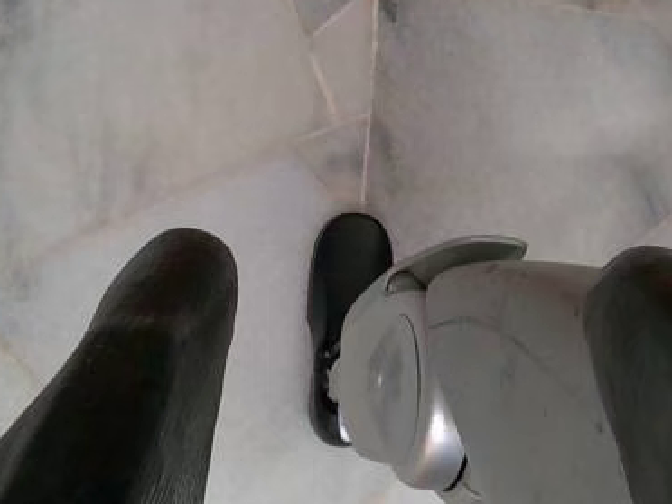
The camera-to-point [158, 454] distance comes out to 6.4 cm.
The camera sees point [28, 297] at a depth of 62.7 cm.
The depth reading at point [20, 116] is 62.6 cm.
